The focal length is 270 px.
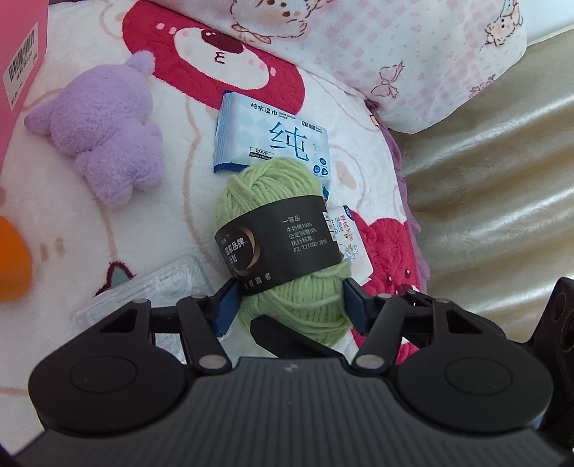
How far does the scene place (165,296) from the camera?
0.452ft

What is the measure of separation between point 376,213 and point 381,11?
0.856 feet

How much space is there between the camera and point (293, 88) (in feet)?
0.95

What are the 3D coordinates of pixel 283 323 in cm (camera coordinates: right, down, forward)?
(-0.3, 5.2, 12.9)

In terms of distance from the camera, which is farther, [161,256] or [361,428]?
[161,256]

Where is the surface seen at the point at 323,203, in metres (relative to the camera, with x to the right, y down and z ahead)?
(0.020, -0.011, 0.154)

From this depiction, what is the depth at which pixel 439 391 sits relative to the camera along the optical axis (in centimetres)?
4.5

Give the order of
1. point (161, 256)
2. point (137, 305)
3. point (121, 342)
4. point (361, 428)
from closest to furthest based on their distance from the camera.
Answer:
1. point (361, 428)
2. point (121, 342)
3. point (137, 305)
4. point (161, 256)

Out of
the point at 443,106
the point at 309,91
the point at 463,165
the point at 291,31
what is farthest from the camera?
the point at 463,165

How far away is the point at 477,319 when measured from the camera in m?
0.07

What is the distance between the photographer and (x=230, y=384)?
52 millimetres

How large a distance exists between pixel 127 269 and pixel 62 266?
0.05m

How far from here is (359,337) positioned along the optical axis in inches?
9.86

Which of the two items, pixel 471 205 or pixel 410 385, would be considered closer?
pixel 410 385

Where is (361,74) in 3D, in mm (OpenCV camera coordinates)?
(105, -213, 338)

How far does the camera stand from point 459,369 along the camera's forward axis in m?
0.05

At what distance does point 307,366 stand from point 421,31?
0.40 metres

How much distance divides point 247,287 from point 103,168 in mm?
106

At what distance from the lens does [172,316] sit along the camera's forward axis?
3.43 inches

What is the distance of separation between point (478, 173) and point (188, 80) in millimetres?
677

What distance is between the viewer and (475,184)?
22.15 inches

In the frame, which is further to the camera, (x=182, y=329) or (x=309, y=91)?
(x=309, y=91)

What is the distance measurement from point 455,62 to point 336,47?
21.4 centimetres
